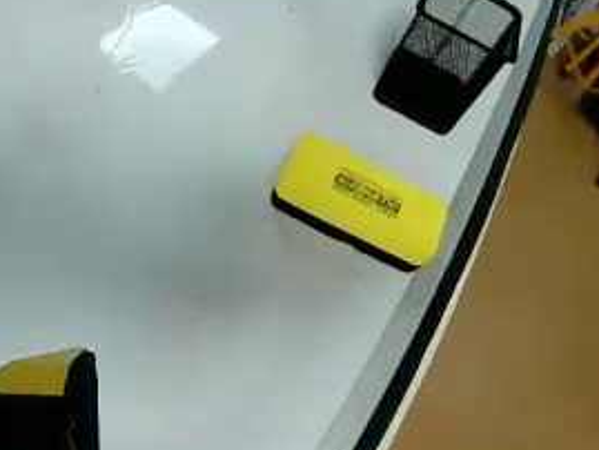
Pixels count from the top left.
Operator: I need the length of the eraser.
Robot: approximately 108 millimetres
